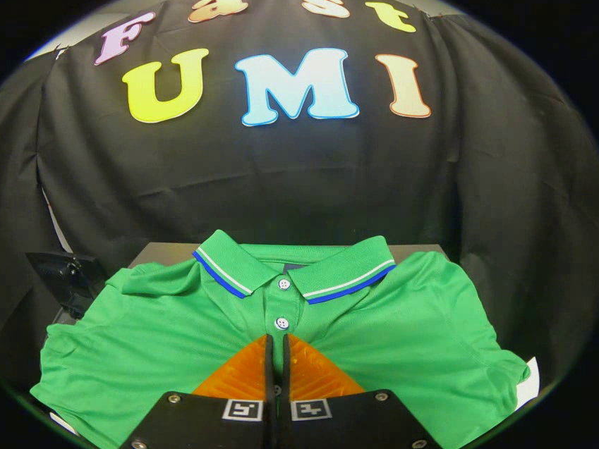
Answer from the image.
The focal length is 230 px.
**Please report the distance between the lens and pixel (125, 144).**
Pixel (125, 144) sits about 58.6 centimetres away.

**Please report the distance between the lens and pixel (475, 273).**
Pixel (475, 273) sits about 65.7 centimetres away.

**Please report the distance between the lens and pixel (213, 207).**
Pixel (213, 207) sits about 75.3 centimetres away.

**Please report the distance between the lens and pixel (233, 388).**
Pixel (233, 388) sits about 7.4 centimetres away.

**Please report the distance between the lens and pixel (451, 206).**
Pixel (451, 206) sits about 72.7 centimetres away.

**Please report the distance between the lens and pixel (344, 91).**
Pixel (344, 91) sits about 58.6 centimetres away.

